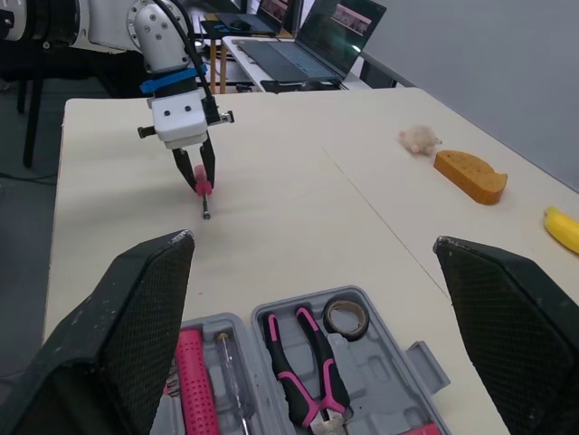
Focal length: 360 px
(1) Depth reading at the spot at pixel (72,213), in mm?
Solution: 418mm.
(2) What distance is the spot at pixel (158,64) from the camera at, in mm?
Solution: 363mm.
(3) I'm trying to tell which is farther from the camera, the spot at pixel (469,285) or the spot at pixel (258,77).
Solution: The spot at pixel (258,77).
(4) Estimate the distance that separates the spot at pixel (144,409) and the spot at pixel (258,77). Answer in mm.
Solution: 1089mm.
